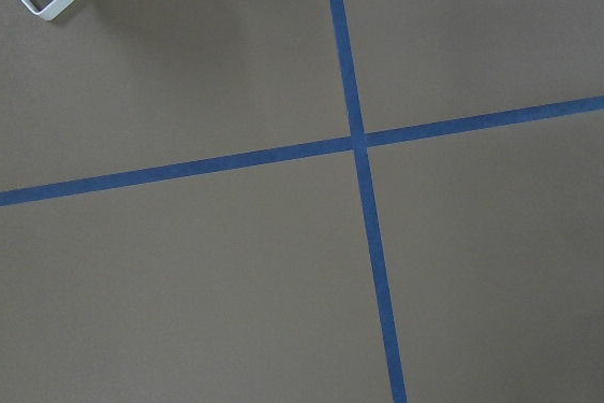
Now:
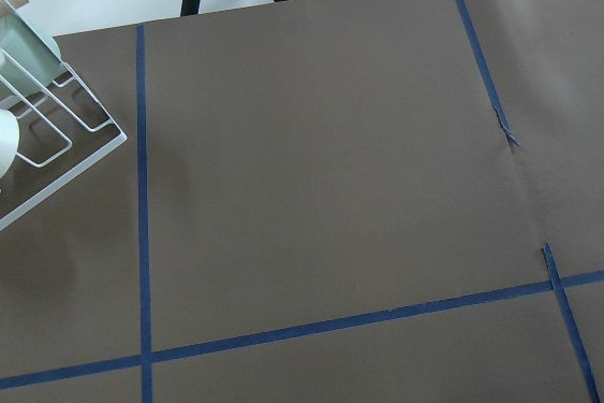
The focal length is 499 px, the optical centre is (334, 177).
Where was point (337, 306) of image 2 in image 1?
[603, 80]
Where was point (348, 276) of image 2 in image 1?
out of view
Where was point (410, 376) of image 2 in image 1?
out of view
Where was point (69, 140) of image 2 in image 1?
out of view
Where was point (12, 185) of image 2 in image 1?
out of view
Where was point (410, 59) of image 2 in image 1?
out of view
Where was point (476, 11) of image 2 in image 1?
out of view
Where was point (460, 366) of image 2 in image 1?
out of view
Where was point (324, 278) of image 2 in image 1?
[587, 42]
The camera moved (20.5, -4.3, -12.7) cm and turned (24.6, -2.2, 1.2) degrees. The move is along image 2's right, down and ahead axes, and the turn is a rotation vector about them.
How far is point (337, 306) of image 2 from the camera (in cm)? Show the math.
In image 1: (603, 80)
Lens distortion: small
Corrected for the turn = (603, 80) rotated by (-24.6, 2.2, -1.2) degrees = (631, 292)
Parallax in x = 631 - 337 = 294 px
Pixels from centre = 631 - 334 = 297 px
Depth = (focal length * move right - pixels from centre * move ahead) / parallax = (499 * 20.5 - 297 * (-12.7)) / 294 = (10229.5 - (-3771.9)) / 294 = 14001.4 / 294 = 47.6 cm
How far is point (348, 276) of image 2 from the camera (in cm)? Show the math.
In image 1: out of view, so can't triangulate
Estimated depth ≈ 48.8 cm
